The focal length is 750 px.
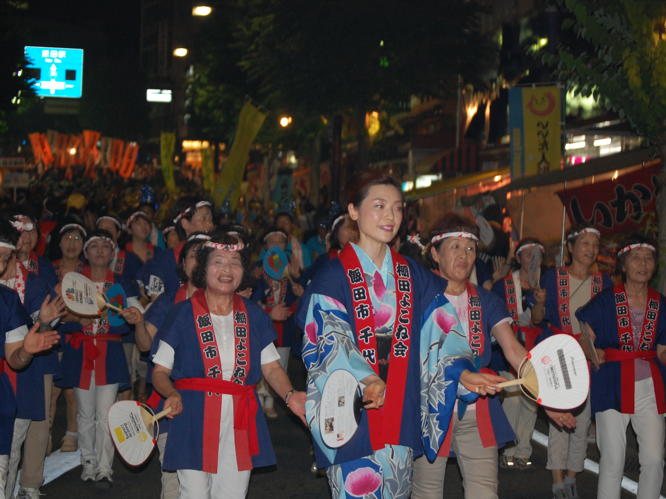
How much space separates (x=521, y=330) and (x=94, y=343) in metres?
3.52

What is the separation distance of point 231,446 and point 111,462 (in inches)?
92.9

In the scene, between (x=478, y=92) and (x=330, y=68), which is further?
(x=478, y=92)

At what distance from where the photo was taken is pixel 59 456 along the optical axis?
21.2 feet

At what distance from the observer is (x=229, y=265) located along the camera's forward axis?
4035 millimetres

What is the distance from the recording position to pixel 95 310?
4780 millimetres

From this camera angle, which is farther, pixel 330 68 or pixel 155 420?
pixel 330 68

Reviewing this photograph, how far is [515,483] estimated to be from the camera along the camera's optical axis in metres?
5.86

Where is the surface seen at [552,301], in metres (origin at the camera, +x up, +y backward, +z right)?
(-0.39, -5.63, 1.64)

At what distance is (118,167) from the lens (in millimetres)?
51481

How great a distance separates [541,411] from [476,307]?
4006 millimetres

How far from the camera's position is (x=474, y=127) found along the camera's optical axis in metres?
26.0

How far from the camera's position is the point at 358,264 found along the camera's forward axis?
11.1 ft

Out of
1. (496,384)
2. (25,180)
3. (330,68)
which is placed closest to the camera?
(496,384)

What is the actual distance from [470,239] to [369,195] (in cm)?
114

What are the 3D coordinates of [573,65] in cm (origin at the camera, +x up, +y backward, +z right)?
(186, -758, 243)

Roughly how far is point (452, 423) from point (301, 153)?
3821 centimetres

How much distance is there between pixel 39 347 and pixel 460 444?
230 cm

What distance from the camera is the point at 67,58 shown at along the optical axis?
33.3 m

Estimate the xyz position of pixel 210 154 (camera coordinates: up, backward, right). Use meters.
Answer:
(2.70, -21.48, -3.49)

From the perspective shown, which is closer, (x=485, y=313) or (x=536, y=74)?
(x=485, y=313)

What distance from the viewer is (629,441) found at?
7.01 m

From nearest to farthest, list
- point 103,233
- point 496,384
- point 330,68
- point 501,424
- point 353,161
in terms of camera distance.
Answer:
1. point 496,384
2. point 501,424
3. point 103,233
4. point 330,68
5. point 353,161
